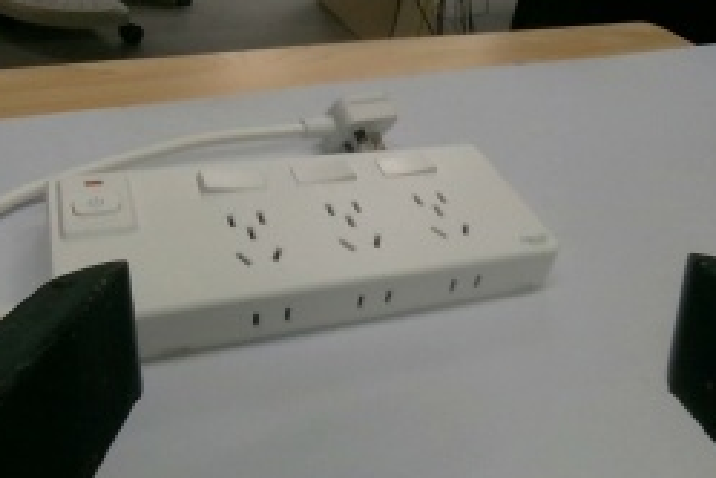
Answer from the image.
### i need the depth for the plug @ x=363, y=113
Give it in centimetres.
Maybe 33.1 centimetres.

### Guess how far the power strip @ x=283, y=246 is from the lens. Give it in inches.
Its depth is about 10.1 inches.

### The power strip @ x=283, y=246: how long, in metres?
Maybe 0.212 metres.

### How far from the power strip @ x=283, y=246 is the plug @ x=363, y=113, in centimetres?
That's roughly 10.8 centimetres.

